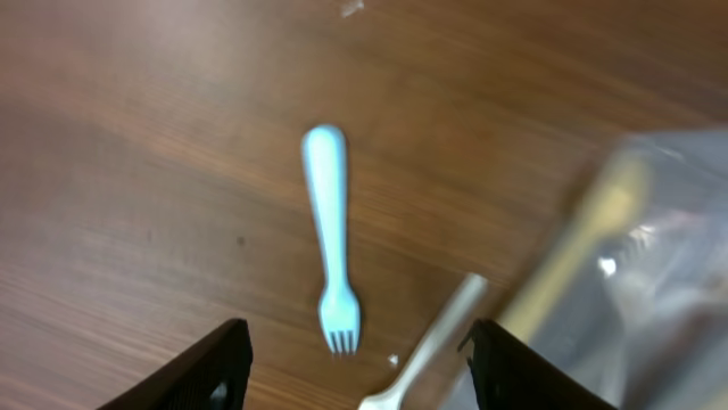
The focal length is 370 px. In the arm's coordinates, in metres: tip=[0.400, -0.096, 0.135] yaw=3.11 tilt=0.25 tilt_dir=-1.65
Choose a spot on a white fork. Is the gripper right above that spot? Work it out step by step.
White fork: pixel (324, 144)
Spot straight below the gripper: (360, 210)
Offset right in the picture ≈ -0.022 m
Offset up in the picture ≈ 0.042 m
Picture right, in the arm's axes = (cos(yaw), sin(yaw)) = (cos(3.11), sin(3.11)) = (-1.000, 0.032)
Picture up, in the arm's axes = (-sin(yaw), cos(yaw)) = (-0.032, -1.000)
Move = offset right × picture right + offset up × picture up = -0.022 × (-1.000, 0.032) + 0.042 × (-0.032, -1.000) = (0.021, -0.043) m
New position = tip + move = (0.400, -0.096) + (0.021, -0.043) = (0.421, -0.139) m
Length of the move = √(0.021² + (-0.043)²) = 0.048 m
Lined up (within 0.02 m)? 0.048 ≥ 0.02, so no
